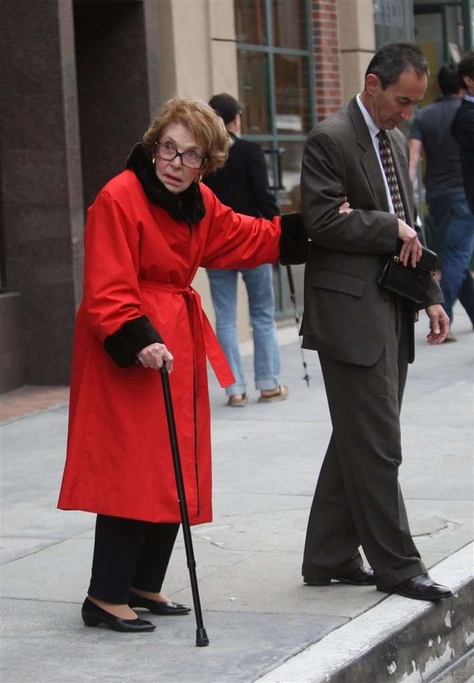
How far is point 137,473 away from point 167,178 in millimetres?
1008

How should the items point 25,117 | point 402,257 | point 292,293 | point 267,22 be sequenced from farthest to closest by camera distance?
point 267,22 → point 25,117 → point 292,293 → point 402,257

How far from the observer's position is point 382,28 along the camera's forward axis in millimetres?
30937

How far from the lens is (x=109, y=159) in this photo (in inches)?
895

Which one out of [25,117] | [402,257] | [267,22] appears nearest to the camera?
[402,257]

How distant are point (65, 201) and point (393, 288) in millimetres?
10863

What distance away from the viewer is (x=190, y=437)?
9.09 metres

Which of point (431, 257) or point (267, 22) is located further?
point (267, 22)

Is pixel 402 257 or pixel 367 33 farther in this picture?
pixel 367 33

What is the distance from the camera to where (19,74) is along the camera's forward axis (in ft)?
65.6

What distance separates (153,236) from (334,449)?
4.45ft

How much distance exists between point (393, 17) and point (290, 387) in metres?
12.7

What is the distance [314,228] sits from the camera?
30.4 ft

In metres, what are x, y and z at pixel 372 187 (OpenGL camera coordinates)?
(0.48, 0.54, -9.42)

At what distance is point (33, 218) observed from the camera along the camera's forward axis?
66.4ft

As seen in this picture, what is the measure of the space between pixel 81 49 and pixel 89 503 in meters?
14.3

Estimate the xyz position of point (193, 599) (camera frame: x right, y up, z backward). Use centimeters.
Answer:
(-15, -87, -899)

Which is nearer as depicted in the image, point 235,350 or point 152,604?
point 152,604

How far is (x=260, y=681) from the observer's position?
7914mm

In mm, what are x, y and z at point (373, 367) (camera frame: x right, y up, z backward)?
(482, -92, -9375)

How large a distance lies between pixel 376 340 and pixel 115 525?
3.69 ft

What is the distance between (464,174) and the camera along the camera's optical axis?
18672 millimetres

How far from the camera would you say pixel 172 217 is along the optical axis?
356 inches
